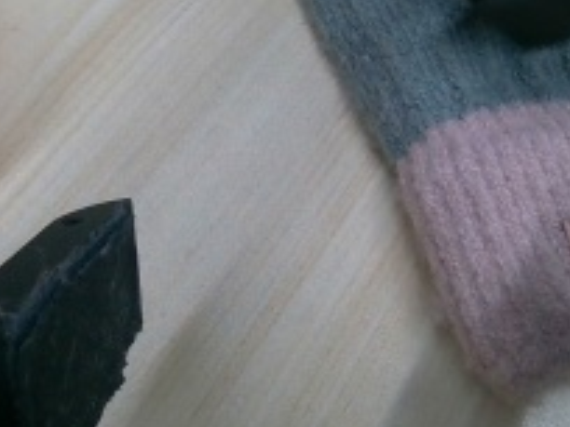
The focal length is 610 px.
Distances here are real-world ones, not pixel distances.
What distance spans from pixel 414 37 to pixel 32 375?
10.8cm

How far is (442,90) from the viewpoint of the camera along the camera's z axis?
0.130m

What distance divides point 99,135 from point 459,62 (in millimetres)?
83

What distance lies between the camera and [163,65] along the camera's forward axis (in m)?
0.146

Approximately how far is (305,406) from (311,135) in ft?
0.196

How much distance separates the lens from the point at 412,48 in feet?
0.447

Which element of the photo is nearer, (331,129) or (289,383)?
(289,383)

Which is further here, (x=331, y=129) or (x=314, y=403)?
(x=331, y=129)

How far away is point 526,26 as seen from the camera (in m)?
0.115

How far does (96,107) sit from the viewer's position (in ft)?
0.462

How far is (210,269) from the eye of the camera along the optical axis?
12.5 cm

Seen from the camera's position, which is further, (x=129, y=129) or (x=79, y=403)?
(x=129, y=129)

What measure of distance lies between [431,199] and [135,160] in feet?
0.212

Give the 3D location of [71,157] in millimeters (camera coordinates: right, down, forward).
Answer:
(-46, -12, 135)

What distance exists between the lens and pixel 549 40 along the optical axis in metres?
0.119

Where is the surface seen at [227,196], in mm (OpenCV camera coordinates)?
(-12, -4, 132)

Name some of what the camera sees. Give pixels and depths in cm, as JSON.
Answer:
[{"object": "pink cuff", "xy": [501, 213], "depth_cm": 11.6}]

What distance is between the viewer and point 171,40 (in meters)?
0.150
